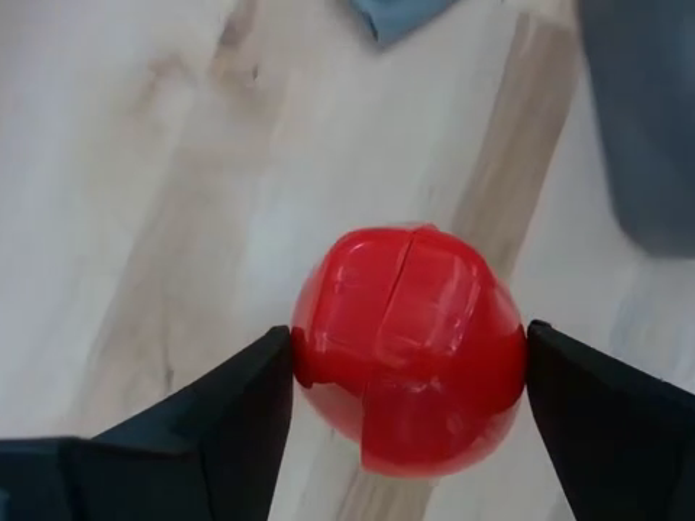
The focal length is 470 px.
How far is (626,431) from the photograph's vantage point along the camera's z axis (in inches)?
2.64

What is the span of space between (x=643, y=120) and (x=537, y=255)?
0.182 feet

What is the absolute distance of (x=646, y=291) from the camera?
17.2 cm

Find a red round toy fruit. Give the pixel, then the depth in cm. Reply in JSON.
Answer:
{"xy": [409, 348], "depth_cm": 8.2}

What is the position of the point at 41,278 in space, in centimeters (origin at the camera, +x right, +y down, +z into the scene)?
(-10.7, 0.6, 16.7)

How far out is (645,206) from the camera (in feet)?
0.506

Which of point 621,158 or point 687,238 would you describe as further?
point 621,158

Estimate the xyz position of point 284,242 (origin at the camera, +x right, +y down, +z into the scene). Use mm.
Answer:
(-23, -6, 170)

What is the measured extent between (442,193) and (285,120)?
63mm

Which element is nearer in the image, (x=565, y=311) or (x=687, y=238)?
(x=687, y=238)

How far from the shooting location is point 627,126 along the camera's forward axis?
6.11 inches

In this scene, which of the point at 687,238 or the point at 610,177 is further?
the point at 610,177

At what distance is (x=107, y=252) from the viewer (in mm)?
168

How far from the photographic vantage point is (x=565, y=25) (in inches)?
6.99

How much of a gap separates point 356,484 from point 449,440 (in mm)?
90

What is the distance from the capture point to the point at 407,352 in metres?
0.082

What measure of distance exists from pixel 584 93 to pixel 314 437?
16.3 cm

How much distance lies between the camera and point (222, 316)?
168mm
